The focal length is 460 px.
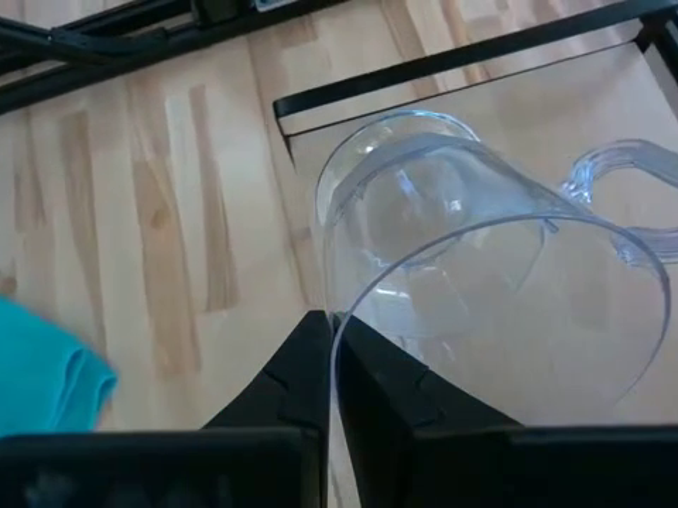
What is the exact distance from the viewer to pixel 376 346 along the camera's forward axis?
3.41 inches

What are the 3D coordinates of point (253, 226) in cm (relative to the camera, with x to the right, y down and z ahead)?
(-7.8, -2.5, 41.6)

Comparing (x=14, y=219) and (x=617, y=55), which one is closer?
(x=617, y=55)

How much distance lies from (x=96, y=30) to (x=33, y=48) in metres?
0.078

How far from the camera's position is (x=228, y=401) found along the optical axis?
375 millimetres

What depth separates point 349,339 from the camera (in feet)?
0.301

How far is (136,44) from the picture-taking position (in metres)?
0.462

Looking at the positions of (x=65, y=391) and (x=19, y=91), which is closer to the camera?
(x=65, y=391)

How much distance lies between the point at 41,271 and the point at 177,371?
0.176 metres

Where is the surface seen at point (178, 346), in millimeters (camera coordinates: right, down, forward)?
(-140, 81, 391)

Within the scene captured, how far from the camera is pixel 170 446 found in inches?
1.35

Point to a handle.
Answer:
(667, 212)

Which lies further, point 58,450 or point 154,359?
point 154,359

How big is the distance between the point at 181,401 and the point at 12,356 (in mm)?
162

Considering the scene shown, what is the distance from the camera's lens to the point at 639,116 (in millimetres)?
362

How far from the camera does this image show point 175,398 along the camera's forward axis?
37.9cm

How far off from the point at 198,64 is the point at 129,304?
0.258 metres

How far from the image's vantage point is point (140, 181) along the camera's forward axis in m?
0.439
